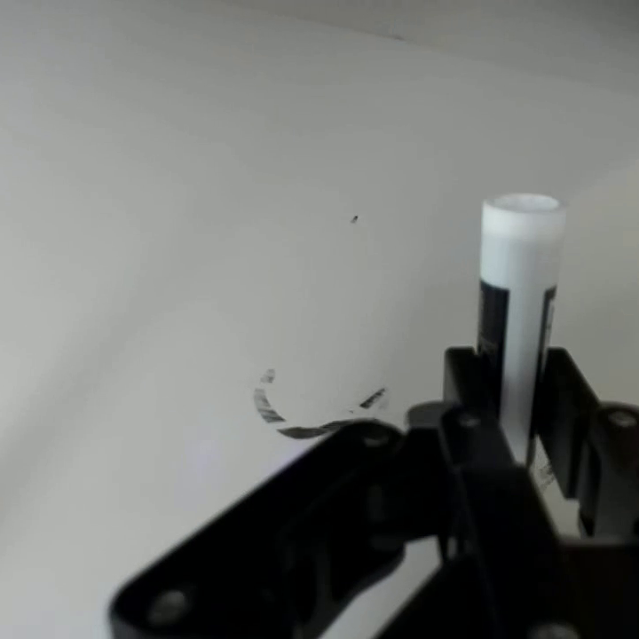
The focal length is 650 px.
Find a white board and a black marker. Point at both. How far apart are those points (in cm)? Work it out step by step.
White board: at (79, 265), depth ≈ 27.8 cm
Black marker: at (523, 245), depth ≈ 14.1 cm
Gap across the image ≈ 16.1 cm
Depth gap = 27.8 - 14.1 = 13.7 cm
Distance = sqrt(gap across the image^2 + depth gap^2) = sqrt(16.1^2 + 13.7^2) = 21.1 cm
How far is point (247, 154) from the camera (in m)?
0.360
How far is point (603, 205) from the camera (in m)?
0.373
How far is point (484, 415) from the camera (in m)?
0.128
